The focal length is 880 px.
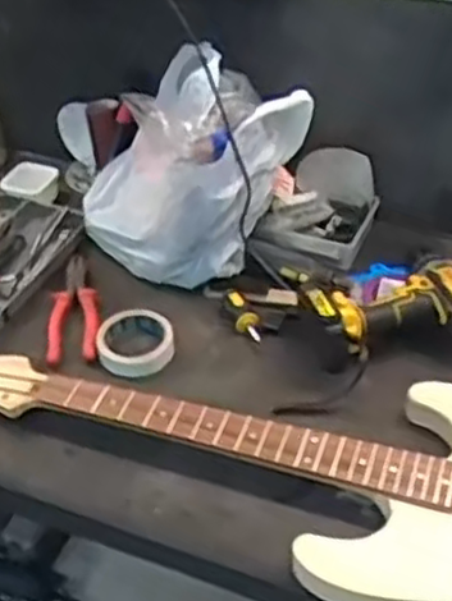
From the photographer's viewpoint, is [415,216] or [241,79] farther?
[415,216]

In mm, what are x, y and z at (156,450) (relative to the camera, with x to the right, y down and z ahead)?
(-75, 162, 950)

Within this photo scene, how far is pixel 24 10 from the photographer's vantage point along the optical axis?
1.311 m

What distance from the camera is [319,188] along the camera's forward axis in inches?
48.75

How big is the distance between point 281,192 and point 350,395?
31.3cm

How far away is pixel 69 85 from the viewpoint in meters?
1.380

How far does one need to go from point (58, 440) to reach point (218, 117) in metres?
0.427

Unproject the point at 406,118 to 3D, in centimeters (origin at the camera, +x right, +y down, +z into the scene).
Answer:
(21.9, -22.2, 107.4)

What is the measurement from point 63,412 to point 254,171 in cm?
37.7

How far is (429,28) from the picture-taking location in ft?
3.305

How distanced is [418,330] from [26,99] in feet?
2.584

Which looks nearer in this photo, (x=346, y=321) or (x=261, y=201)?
(x=346, y=321)

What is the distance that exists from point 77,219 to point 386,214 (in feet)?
1.461

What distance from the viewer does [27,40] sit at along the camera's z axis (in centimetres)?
135.9

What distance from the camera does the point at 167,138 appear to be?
40.53 inches

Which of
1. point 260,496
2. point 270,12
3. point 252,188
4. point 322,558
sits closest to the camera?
point 322,558

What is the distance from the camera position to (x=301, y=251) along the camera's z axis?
46.13 inches

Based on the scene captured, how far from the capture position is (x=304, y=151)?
1.199 meters

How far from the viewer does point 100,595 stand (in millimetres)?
1619

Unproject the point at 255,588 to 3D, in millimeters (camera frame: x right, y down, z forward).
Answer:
(29, 287, 885)

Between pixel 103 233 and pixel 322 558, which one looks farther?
pixel 103 233

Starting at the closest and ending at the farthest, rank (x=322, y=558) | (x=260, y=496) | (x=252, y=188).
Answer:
(x=322, y=558)
(x=260, y=496)
(x=252, y=188)

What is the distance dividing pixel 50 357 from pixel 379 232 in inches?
19.66
